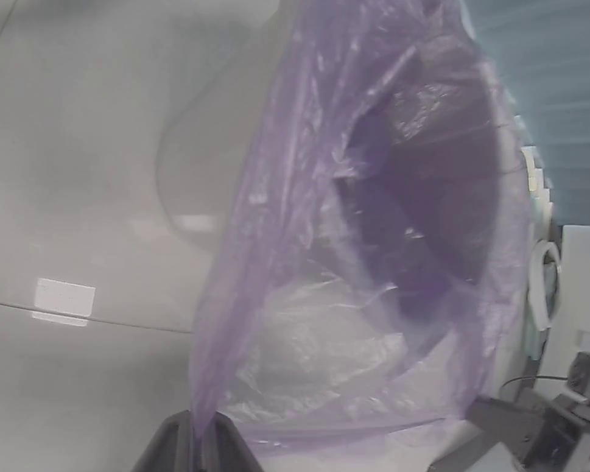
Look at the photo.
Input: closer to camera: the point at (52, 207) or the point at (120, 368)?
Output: Looking at the point at (52, 207) and the point at (120, 368), the camera sits closer to the point at (52, 207).
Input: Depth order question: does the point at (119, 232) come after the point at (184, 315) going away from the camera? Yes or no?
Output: no
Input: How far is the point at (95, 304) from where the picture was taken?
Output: From the lens, the point at (95, 304) is about 10.4in away.
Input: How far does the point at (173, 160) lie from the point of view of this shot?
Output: In this image, the depth of the point at (173, 160) is roughly 12.3in.
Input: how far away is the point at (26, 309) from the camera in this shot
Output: From the look of it, the point at (26, 309) is 8.6in from the camera.
